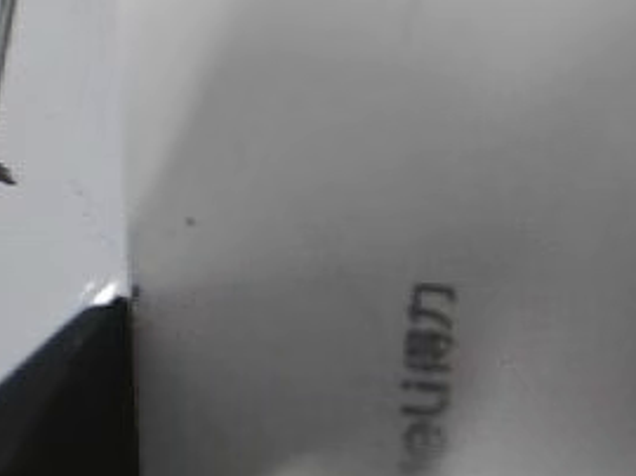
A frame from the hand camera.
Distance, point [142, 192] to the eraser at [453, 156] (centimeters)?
Approx. 3.0 cm
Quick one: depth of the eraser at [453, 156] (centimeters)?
Approx. 10.3 cm
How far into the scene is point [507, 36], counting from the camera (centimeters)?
Approx. 9.9 cm
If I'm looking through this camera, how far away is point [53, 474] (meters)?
Approx. 0.094 m
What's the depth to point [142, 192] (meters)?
Approx. 0.111 m
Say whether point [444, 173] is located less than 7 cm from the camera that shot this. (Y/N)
N
